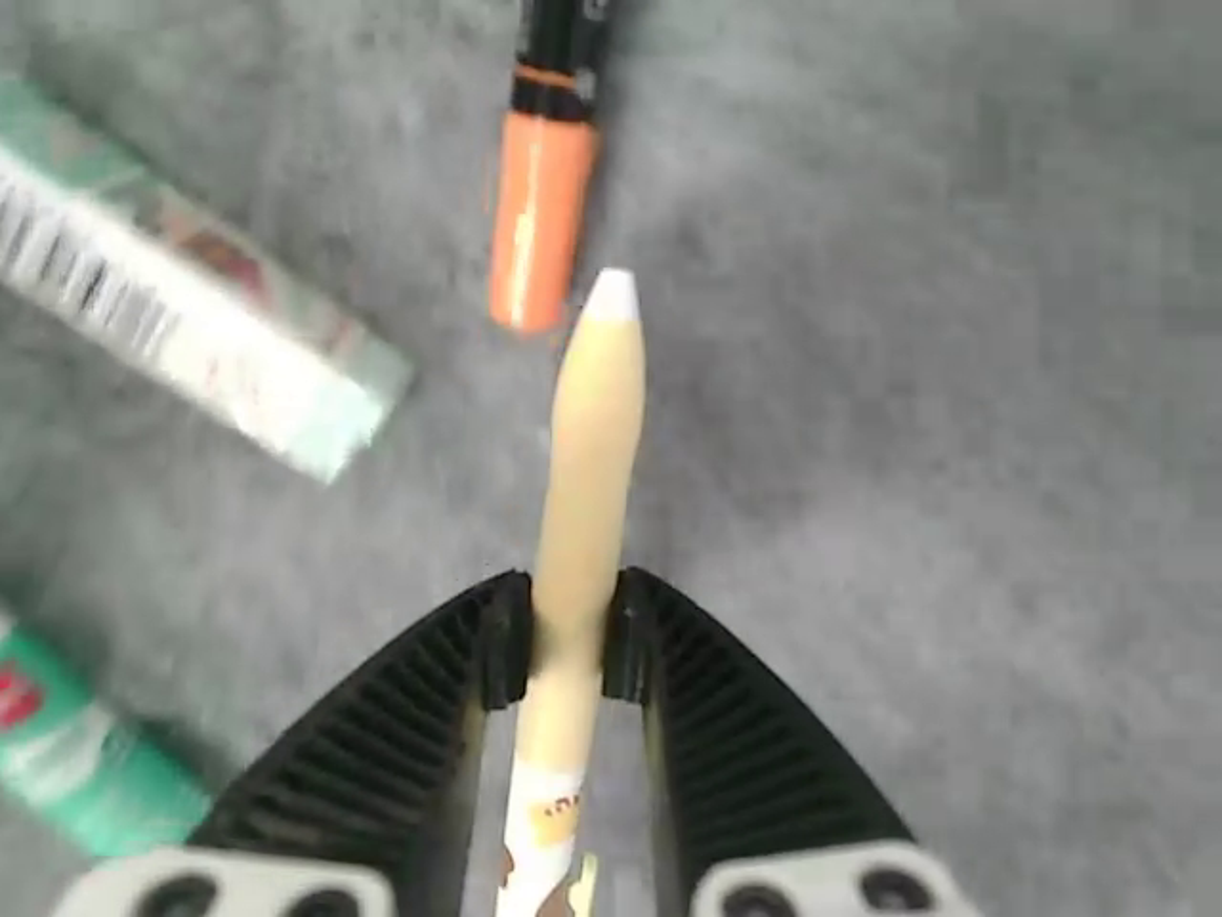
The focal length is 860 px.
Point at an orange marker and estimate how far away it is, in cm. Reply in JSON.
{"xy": [541, 213], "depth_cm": 10.3}
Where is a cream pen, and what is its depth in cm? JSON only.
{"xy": [585, 459], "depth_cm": 11.2}
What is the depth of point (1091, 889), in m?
0.175
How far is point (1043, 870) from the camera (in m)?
0.172
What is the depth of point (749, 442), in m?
0.127
